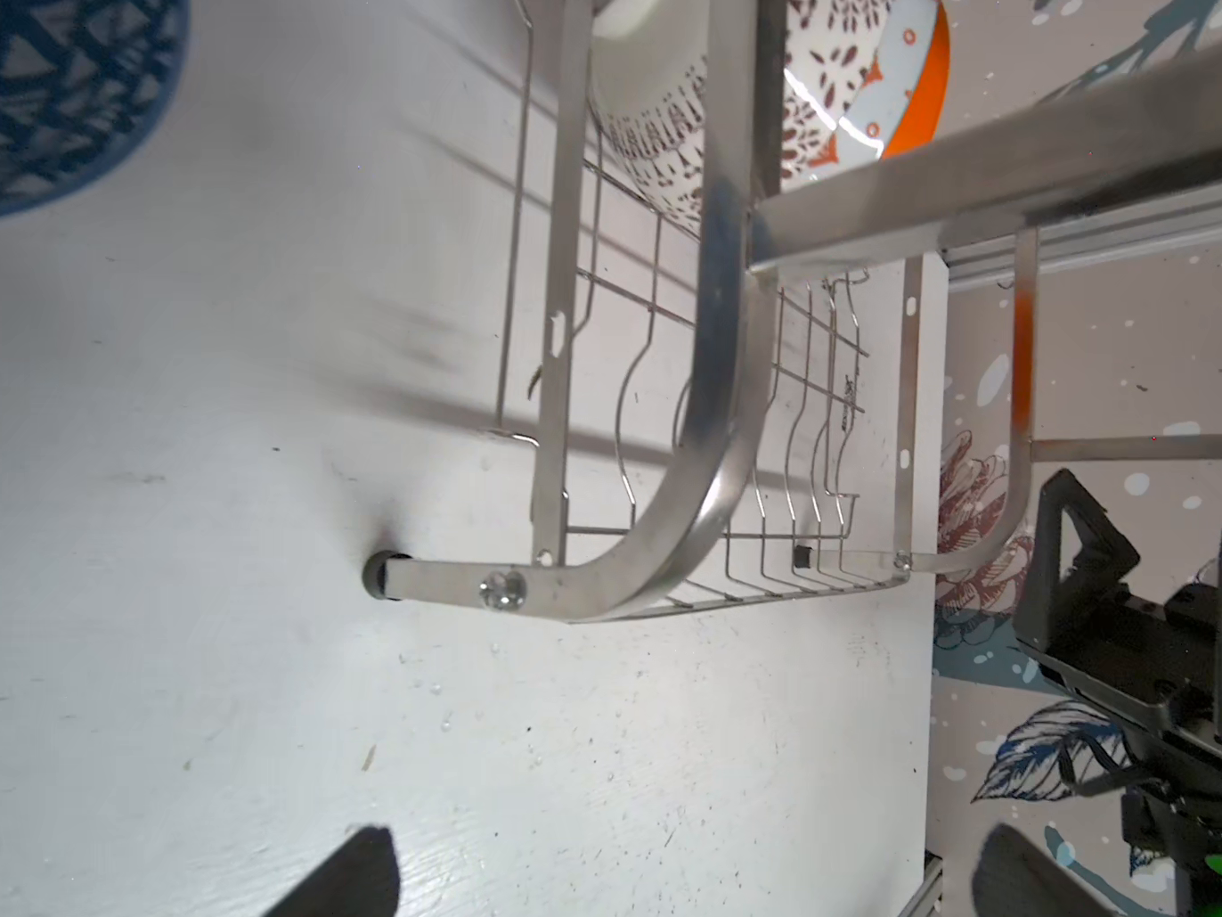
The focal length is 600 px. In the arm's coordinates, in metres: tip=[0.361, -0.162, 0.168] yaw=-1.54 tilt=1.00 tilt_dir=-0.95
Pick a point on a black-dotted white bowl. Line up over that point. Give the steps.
Black-dotted white bowl: pixel (651, 118)
Where the gripper would land: (283, 694)
Error right in the picture ≈ 0.062 m
Error up in the picture ≈ 0.164 m
Picture right, in the arm's axes = (cos(yaw), sin(yaw)) = (cos(-1.54), sin(-1.54)) = (0.031, -1.000)
Picture up, in the arm's axes = (-sin(yaw), cos(yaw)) = (1.000, 0.031)
Move = error right × picture right + error up × picture up = 0.062 × (0.031, -1.000) + 0.164 × (1.000, 0.031) = (0.166, -0.057) m
Goal = tip + move = (0.361, -0.162) + (0.166, -0.057) = (0.527, -0.219) m
Distance to move = √(0.166² + (-0.057)²) = 0.176 m
Lined up before moving (within 0.02 m)? 0.176 ≥ 0.02, so no
